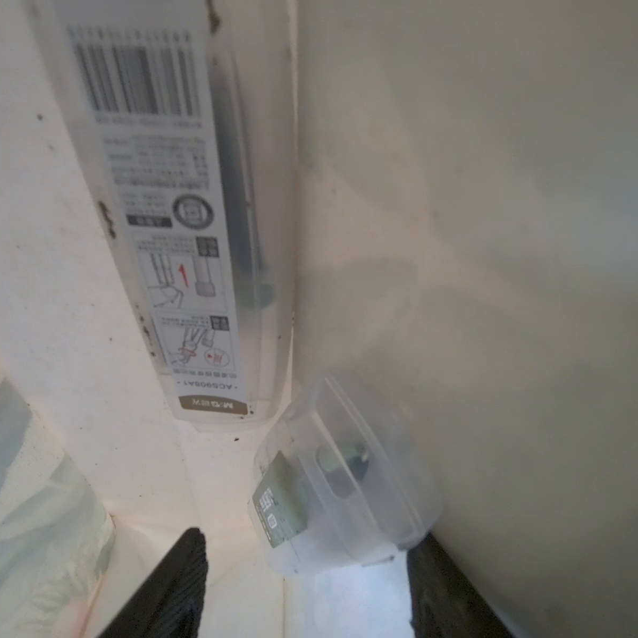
Operator: on the wrist cam picture how far up or down is the barcode label at pixel [137, 67] from where the fingers aim
[centimetres] Round it. Use signs: + is up.
Robot: +10
Operator: can u tell if the barcode label at pixel [137, 67] is left or right of gripper
Robot: left
